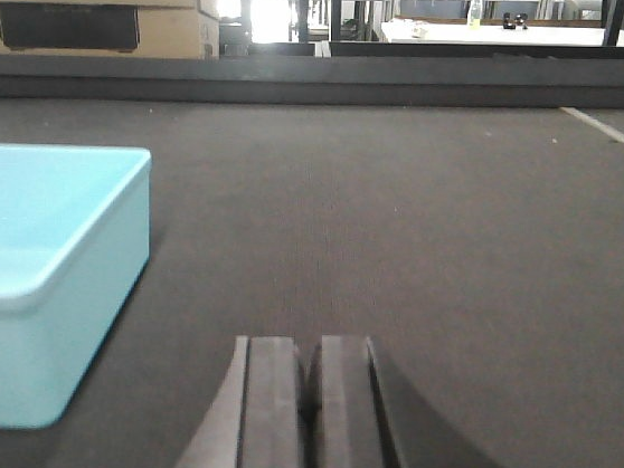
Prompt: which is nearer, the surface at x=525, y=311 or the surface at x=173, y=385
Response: the surface at x=173, y=385

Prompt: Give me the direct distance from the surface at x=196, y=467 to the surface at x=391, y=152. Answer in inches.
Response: ~29.1 inches

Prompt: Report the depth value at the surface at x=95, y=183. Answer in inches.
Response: ~19.1 inches

